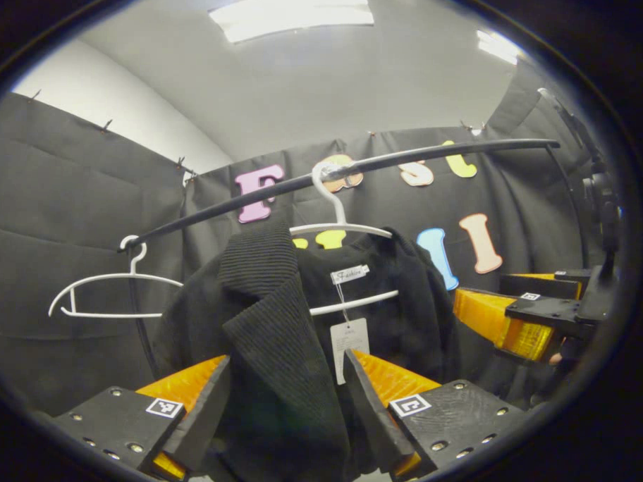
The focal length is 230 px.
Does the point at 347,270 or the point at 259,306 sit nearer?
the point at 259,306

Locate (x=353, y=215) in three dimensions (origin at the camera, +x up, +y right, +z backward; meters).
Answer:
(0.128, 0.144, -0.984)

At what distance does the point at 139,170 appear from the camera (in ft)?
2.829

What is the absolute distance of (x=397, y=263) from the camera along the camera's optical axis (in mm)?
281

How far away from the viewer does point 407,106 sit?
1.899 meters

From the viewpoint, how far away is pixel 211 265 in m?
0.176

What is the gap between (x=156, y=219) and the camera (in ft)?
3.079

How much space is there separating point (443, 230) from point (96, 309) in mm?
1414

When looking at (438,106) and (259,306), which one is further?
(438,106)

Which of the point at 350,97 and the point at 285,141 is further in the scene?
the point at 285,141

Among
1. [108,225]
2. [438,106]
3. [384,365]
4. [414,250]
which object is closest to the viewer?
[384,365]

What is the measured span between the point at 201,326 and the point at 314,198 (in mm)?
950

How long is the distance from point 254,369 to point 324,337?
0.141m

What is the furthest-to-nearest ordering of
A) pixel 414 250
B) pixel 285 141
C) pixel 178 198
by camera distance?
pixel 285 141 > pixel 178 198 > pixel 414 250

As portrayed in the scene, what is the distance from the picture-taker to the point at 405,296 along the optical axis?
10.28 inches

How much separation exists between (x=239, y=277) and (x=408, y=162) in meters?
0.268

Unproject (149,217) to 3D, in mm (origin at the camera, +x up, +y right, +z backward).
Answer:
(141, -858, -887)

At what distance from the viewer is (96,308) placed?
1.558 ft

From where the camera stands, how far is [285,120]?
7.057 ft

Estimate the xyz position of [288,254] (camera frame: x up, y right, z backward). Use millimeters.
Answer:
(-13, -27, -182)

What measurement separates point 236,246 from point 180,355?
0.389ft

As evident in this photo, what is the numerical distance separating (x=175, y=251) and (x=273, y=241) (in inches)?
43.15

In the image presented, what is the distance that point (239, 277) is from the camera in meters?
0.160
